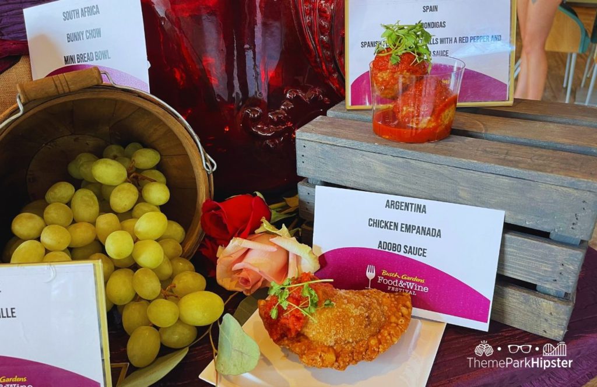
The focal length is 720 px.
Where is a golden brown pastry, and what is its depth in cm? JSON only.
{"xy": [333, 322], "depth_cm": 52.2}
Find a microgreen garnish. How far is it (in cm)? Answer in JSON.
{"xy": [304, 292], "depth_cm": 52.3}
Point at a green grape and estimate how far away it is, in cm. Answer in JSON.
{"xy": [200, 308], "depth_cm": 55.6}
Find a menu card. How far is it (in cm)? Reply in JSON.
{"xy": [411, 250], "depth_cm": 58.0}
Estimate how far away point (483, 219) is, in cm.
55.1
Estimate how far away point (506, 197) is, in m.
0.545
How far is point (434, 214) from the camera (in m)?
0.568
